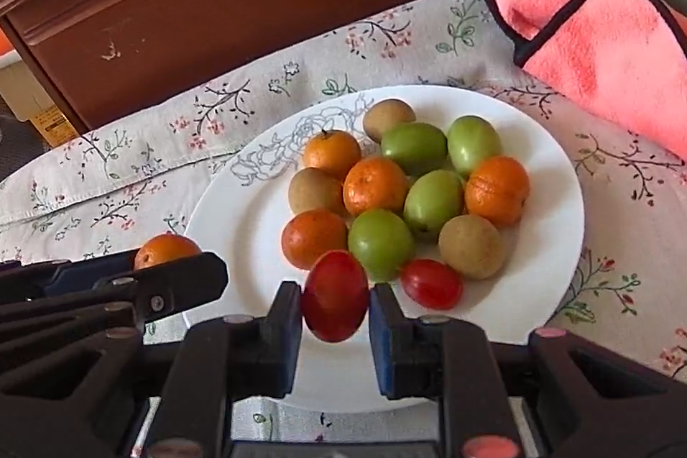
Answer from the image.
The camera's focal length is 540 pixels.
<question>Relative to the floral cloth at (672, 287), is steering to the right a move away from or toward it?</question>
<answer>toward</answer>
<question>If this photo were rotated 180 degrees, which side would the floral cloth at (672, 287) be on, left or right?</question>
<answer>left</answer>
